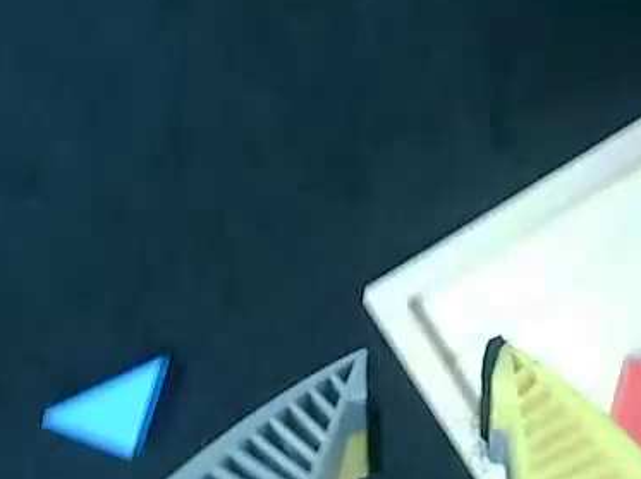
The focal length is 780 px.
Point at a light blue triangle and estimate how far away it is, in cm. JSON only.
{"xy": [110, 406], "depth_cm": 26.4}
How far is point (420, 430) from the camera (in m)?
0.259
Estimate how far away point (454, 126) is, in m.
0.250
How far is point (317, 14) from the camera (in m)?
0.249
